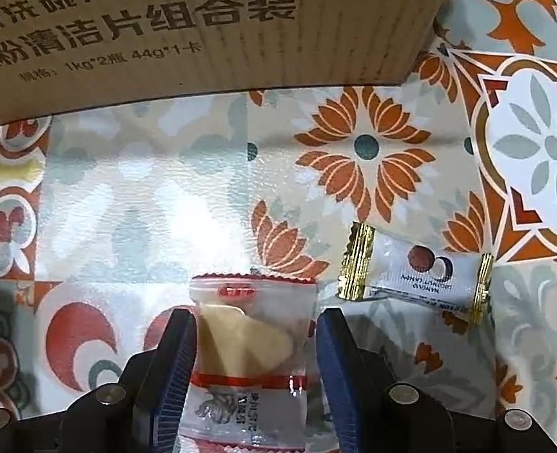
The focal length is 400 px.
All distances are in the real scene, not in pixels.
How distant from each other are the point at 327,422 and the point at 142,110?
14.3cm

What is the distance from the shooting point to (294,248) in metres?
0.142

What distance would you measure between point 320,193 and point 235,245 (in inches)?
1.43

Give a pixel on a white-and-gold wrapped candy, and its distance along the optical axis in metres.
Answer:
[415, 277], 0.128 metres

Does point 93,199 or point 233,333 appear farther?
point 93,199

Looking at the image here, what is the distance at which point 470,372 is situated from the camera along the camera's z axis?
13.0cm

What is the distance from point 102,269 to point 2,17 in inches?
3.90

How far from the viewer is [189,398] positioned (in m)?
0.127

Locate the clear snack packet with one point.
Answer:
(250,361)

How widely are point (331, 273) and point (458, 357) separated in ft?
0.192

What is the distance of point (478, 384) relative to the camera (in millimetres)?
129

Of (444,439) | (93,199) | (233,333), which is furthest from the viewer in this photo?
(93,199)

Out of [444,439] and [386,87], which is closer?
[444,439]

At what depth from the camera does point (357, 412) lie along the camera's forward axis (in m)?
0.078

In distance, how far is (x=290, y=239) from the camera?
143 millimetres

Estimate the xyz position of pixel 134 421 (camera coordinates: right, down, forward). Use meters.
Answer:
(-0.030, 0.041, 0.073)

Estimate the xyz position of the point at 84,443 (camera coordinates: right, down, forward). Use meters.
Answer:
(-0.036, 0.042, 0.061)

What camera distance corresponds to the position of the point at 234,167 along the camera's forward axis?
0.490ft

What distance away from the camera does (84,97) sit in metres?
0.144
